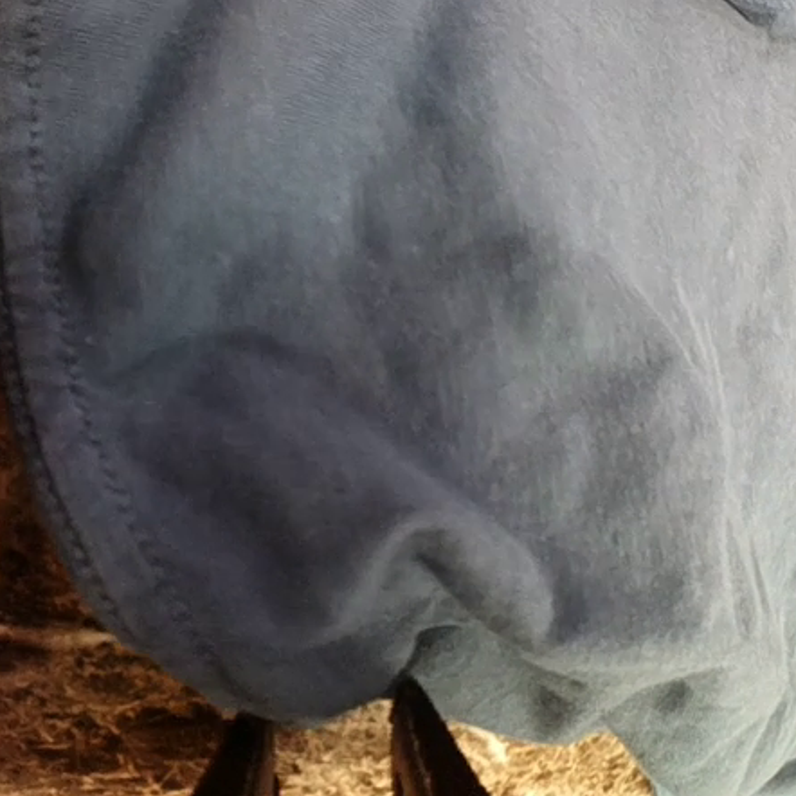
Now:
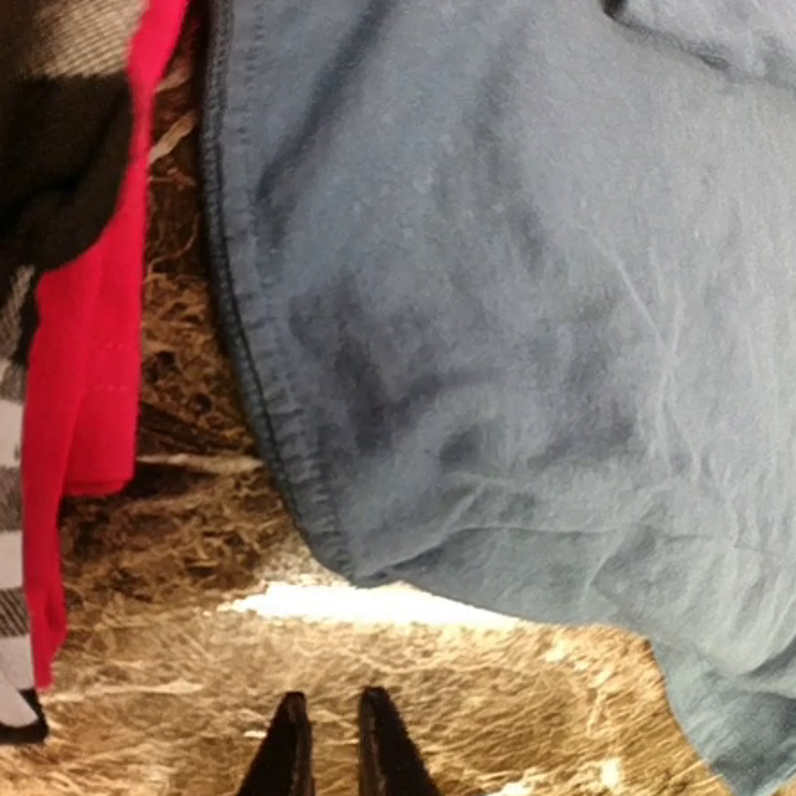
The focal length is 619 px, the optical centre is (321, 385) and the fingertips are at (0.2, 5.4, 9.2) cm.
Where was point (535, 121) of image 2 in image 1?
[515, 83]
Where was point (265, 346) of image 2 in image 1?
[88, 483]
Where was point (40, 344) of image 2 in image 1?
out of view
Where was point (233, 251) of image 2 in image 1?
[24, 343]
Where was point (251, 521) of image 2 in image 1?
[103, 703]
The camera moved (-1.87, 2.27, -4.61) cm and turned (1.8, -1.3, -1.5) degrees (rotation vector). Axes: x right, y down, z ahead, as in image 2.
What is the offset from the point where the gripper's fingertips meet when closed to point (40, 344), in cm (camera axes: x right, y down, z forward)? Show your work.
Same point in image 1: out of view, so can't triangulate
Depth ≈ 7.7 cm
Right of the camera ≈ -3.8 cm
Down from the camera ≈ -0.6 cm
Offset = (right, down, depth) - fingertips = (-3.8, -0.6, 7.7) - (0.2, 5.4, 9.2) = (-4.0, -6.0, -1.5) cm
Would the fingertips close on that exact spot? no
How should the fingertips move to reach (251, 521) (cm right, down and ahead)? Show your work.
Same point in image 1: (103, 703)
Lens distortion: too large to triangulate
Depth ≈ 13.1 cm
Right of the camera = (x - centre x) * depth / focal length = (251 - 321) * 13.1 / 619 = -1.5 cm
Down from the camera = (y - centre y) * depth / focal length = (521 - 385) * 13.1 / 619 = 2.9 cm
Offset = (right, down, depth) - fingertips = (-1.5, 2.9, 13.1) - (0.2, 5.4, 9.2) = (-1.7, -2.5, 3.9) cm
Would the fingertips close on that exact spot? no
